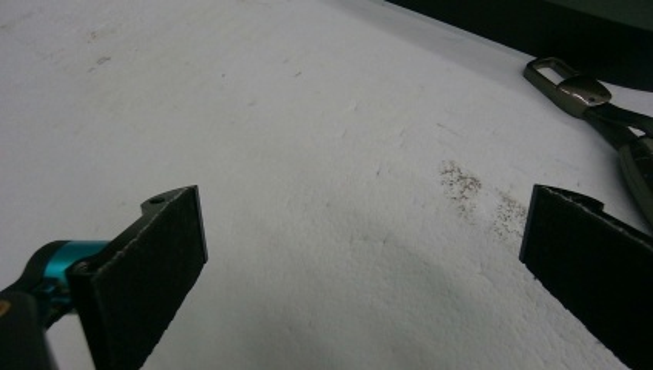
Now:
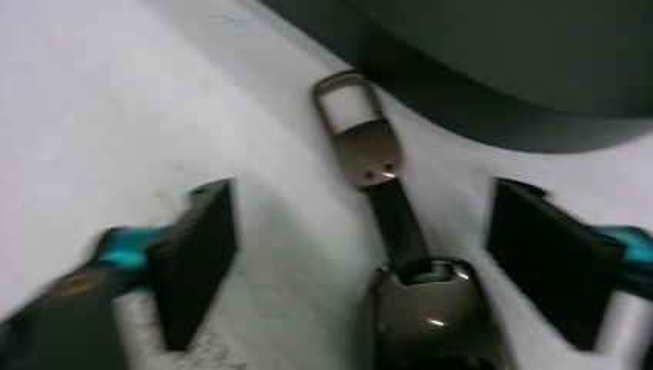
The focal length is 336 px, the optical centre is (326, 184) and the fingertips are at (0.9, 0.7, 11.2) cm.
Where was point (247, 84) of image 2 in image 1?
[476, 68]
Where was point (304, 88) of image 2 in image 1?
[516, 69]
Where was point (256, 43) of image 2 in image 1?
[472, 50]
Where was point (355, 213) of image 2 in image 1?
[578, 130]
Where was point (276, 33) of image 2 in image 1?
[483, 45]
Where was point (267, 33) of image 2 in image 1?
[477, 45]
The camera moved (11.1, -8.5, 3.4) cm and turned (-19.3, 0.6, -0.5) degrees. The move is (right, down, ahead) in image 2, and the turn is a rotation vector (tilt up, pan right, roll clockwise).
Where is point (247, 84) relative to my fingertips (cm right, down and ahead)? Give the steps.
Match in image 1: (476, 68)
Lens distortion: small
With the camera's turn undone = (476, 68) rotated by (19.3, -0.6, 0.5) degrees = (504, -79)
Shift in x = 504 - 247 = 257 px
Pixels from centre = 504 - 326 = 178 px
Depth = (focal length · move right - pixels from centre · move ahead) / shift = (336 · 11.1 - 178 · 3.4) / 257 = (3729.6 - 605.2) / 257 = 3124.4 / 257 = 12.2 cm
Right of the camera = (x - centre x) · depth / focal length = (247 - 326) · 12.2 / 336 = -2.9 cm
Down from the camera = (y - centre y) · depth / focal length = (84 - 184) · 12.2 / 336 = -3.6 cm
Offset = (right, down, depth) - fingertips = (-2.9, -3.6, 12.2) - (0.9, 0.7, 11.2) = (-3.8, -4.3, 1.0) cm
Between the fingers? no
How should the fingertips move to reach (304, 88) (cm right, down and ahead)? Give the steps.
Match in image 1: (516, 69)
Lens distortion: small
With the camera's turn undone = (516, 69) rotated by (19.3, -0.6, 0.5) degrees = (551, -77)
Shift in x = 551 - 304 = 247 px
Pixels from centre = 551 - 326 = 225 px
Depth = (focal length · move right - pixels from centre · move ahead) / shift = (336 · 11.1 - 225 · 3.4) / 247 = (3729.6 - 765) / 247 = 2964.6 / 247 = 12.0 cm
Right of the camera = (x - centre x) · depth / focal length = (304 - 326) · 12.0 / 336 = -0.8 cm
Down from the camera = (y - centre y) · depth / focal length = (88 - 184) · 12.0 / 336 = -3.4 cm
Offset = (right, down, depth) - fingertips = (-0.8, -3.4, 12.0) - (0.9, 0.7, 11.2) = (-1.7, -4.1, 0.8) cm
Between the fingers? no
